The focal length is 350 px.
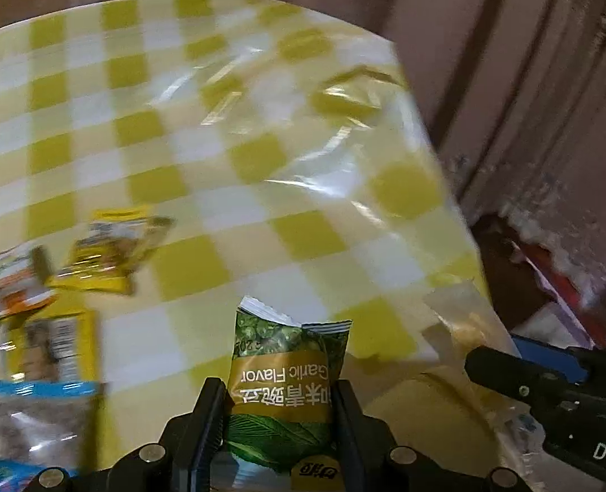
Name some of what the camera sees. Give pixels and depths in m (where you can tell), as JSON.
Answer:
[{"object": "counter", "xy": [225, 134], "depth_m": 0.380}, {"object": "orange-and-white packet", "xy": [5, 281], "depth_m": 0.184}, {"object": "blue-edged clear packet", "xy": [36, 422]}, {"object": "green packet", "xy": [284, 389], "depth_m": 0.096}, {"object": "yellow packet", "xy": [53, 342], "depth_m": 0.183}]

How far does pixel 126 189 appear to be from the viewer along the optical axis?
1.018 feet

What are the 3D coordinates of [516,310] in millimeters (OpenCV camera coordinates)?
(946, 248, 1311)

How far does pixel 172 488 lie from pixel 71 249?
257mm

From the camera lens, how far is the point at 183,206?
309 mm

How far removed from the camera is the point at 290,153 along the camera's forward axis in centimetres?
35.9

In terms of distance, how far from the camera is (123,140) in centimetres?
35.5

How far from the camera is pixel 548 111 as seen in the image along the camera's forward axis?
0.999m

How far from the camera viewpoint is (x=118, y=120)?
1.208ft

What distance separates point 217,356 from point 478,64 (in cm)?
91.7

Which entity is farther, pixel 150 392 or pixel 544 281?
pixel 544 281

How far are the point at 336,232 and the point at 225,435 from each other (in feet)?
0.827

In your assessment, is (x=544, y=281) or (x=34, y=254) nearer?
(x=34, y=254)

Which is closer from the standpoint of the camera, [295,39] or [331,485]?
[331,485]

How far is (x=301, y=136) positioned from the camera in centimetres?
35.7

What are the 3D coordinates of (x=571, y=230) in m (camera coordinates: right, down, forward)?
(1.227, -0.124, 1.241)

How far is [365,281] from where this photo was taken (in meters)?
0.292

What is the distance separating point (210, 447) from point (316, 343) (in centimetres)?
4.7
